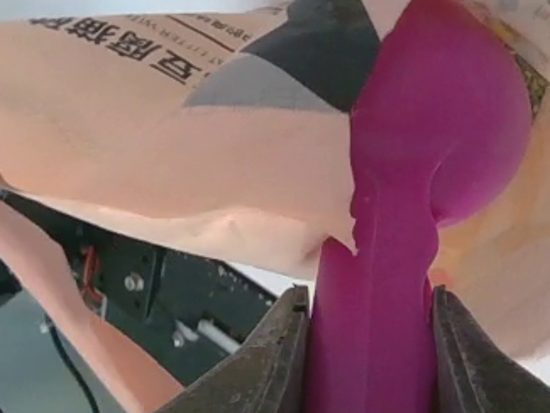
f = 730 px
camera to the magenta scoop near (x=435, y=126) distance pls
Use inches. 6.1
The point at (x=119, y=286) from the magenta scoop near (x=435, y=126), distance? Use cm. 45.9
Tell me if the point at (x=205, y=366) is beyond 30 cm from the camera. yes
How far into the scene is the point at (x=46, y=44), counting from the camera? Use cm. 18.3
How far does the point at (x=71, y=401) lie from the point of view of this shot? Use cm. 67.3
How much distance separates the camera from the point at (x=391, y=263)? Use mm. 127
